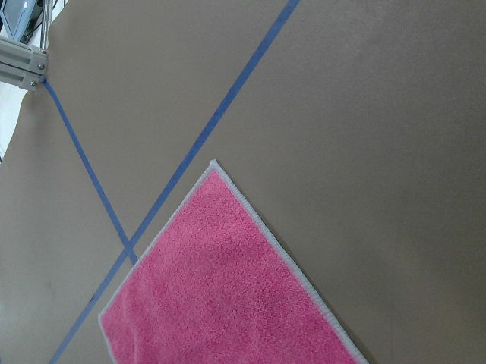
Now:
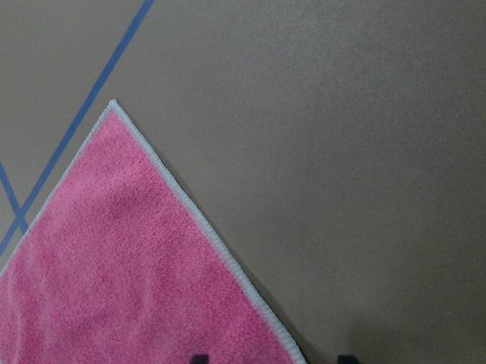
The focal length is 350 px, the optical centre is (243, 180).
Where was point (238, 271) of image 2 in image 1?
[335, 324]
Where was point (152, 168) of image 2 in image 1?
[254, 226]
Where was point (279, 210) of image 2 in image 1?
[372, 278]
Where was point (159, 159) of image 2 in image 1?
[259, 219]
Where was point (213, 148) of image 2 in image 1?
[309, 216]
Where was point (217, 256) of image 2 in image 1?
[317, 309]
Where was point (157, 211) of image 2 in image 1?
[260, 263]
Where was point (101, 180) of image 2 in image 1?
[206, 229]
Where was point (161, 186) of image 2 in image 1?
[263, 242]
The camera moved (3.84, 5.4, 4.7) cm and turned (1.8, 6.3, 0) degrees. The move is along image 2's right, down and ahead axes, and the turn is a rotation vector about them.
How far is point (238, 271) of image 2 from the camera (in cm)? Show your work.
Same point in image 1: (335, 324)
Lens distortion: small
With the camera's turn undone = (335, 324) rotated by (-1.8, -6.3, 0) degrees = (296, 334)
Parallax in y = 334 - 271 = 63 px
Pixels from centre = 334 - 180 = 154 px
Depth = (focal length * move down - pixels from centre * move ahead) / parallax = (350 * 5.4 - 154 * 4.7) / 63 = (1890 - 723.8) / 63 = 1166.2 / 63 = 18.5 cm
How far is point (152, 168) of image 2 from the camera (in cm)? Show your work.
Same point in image 1: (254, 226)
Lens distortion: small
With the camera's turn undone = (254, 226) rotated by (-1.8, -6.3, 0) degrees = (215, 237)
Parallax in y = 237 - 168 = 69 px
Pixels from centre = 237 - 180 = 57 px
Depth = (focal length * move down - pixels from centre * move ahead) / parallax = (350 * 5.4 - 57 * 4.7) / 69 = (1890 - 267.9) / 69 = 1622.1 / 69 = 23.5 cm
